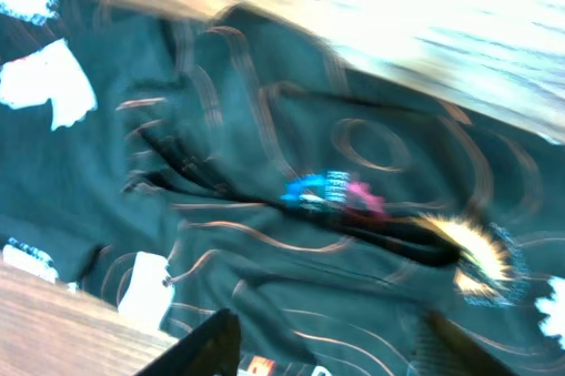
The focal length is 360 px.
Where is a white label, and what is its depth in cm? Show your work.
Location: (44, 77)
Edges: (28, 56), (59, 127)
Size in the image = √((59 − 28)² + (127 − 56)²) = 77 px
Physical size ≈ 3.5 cm
Distance = focal length × physical size ÷ size in the image = 360 × 3.5 ÷ 77 = 16.4 cm
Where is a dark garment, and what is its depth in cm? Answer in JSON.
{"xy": [168, 175], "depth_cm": 16.0}
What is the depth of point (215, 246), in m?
0.166
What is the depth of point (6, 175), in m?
0.188
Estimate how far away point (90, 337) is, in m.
0.231
